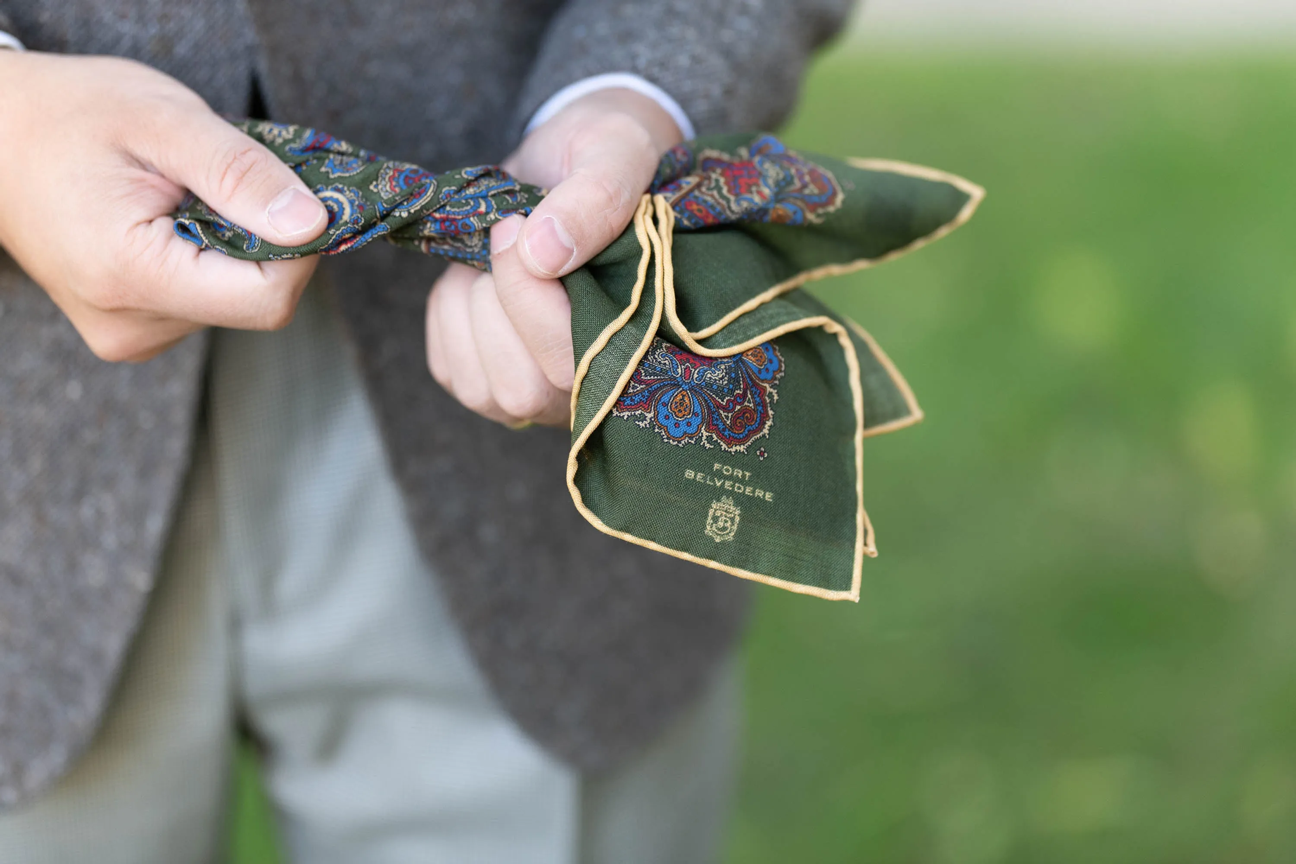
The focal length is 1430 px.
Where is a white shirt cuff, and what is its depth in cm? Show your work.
Location: (608, 84)
Edge pixels: (544, 100), (678, 103)
Size in pixels = √((678 − 544)² + (103 − 100)²) = 134 px
Real size ≈ 5.1 cm
Distance = focal length × real size / size in pixels = 1430 × 5.1 / 134 = 54.4 cm
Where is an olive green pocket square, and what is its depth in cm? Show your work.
Location: (688, 336)
Edge pixels: (248, 128), (902, 427)
Size in pixels = √((902 − 248)² + (427 − 128)²) = 719 px
Real size ≈ 23.4 cm
Distance = focal length × real size / size in pixels = 1430 × 23.4 / 719 = 46.5 cm
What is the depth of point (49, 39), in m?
0.493
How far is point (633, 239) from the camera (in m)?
0.468
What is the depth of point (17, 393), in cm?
51.5
